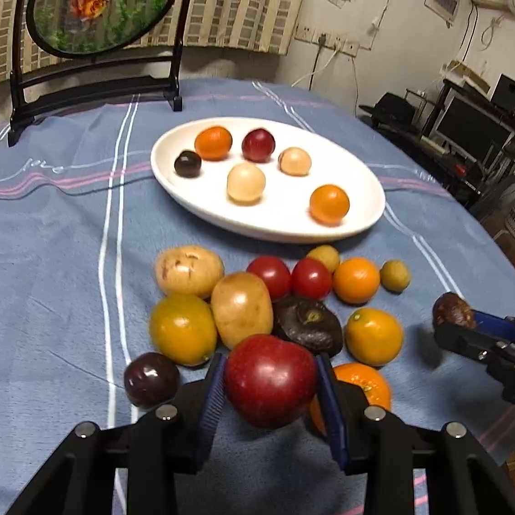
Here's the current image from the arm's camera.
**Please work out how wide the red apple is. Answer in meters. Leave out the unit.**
0.037

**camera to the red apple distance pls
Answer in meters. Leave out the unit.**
0.098

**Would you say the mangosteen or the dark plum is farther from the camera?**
mangosteen

